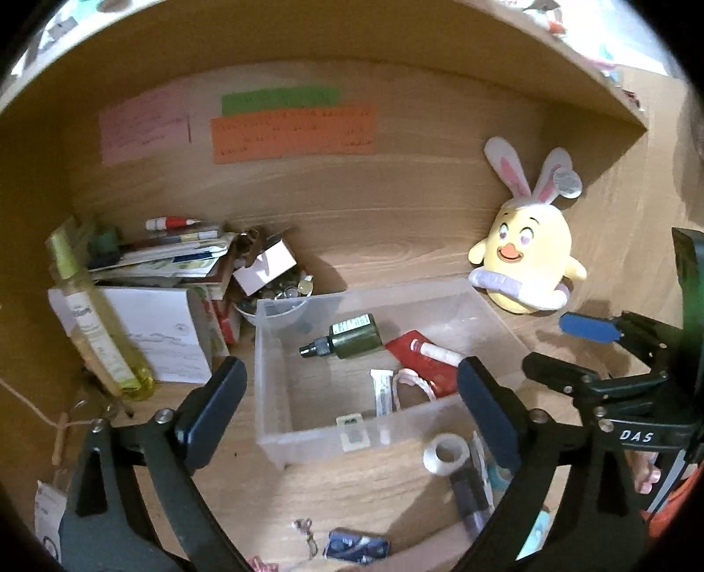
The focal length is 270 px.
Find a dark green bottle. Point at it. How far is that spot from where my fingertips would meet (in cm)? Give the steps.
Where the fingertips would meet: pixel (350, 356), depth ≈ 13.1 cm
Dark green bottle: pixel (353, 336), depth ≈ 29.4 cm
Forward = object depth − fingertip depth = 29.4 − 13.1 = 16.3 cm
Right of the fingertips ≈ 0.2 cm
Down from the fingertips ≈ 2.1 cm
Straight-line distance = √(forward² + right² + down²) = √(16.3² + 0.2² + 2.1²) = 16.4 cm
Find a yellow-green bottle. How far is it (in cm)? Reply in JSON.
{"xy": [128, 368], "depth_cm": 21.3}
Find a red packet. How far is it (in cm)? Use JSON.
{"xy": [438, 374], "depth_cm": 28.3}
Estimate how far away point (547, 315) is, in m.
0.383
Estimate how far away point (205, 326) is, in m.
0.274
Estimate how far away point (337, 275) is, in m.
0.419
